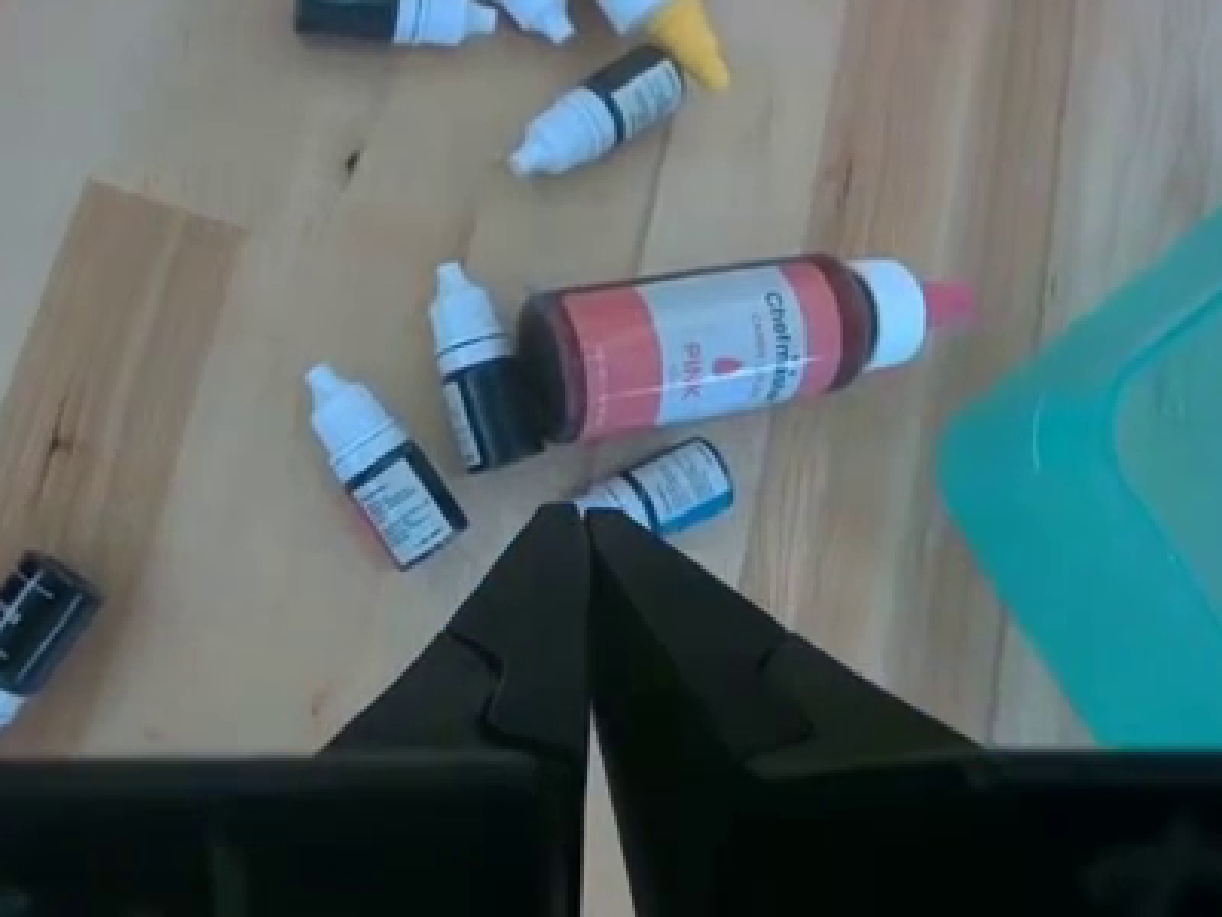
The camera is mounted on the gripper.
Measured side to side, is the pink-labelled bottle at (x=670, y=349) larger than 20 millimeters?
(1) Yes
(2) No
(1)
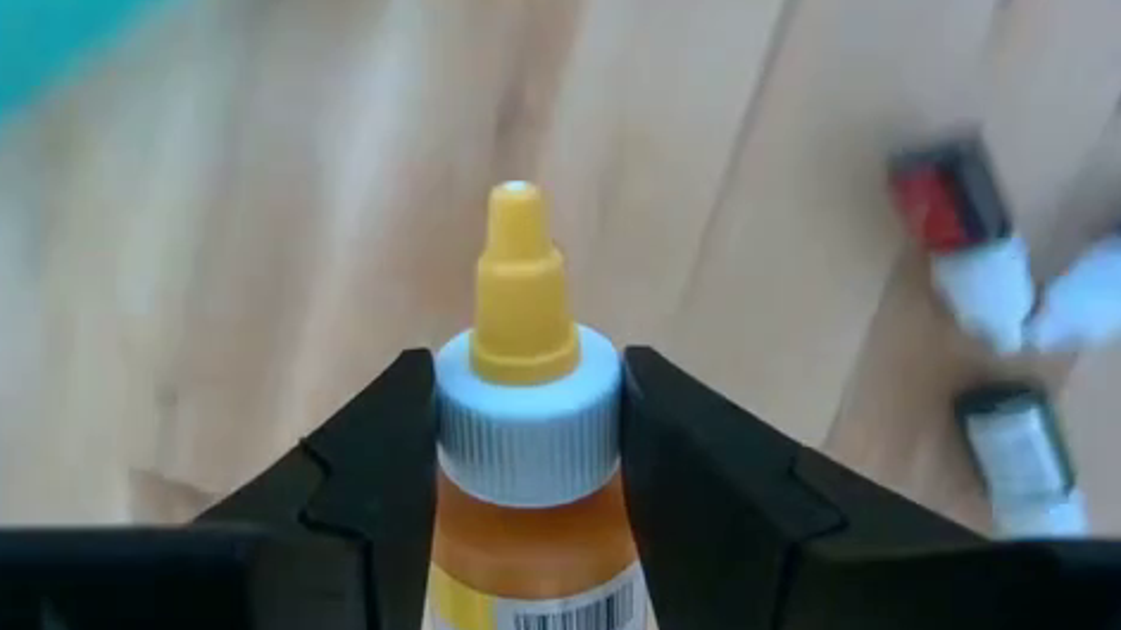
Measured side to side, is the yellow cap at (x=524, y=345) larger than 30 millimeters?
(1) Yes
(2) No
(2)
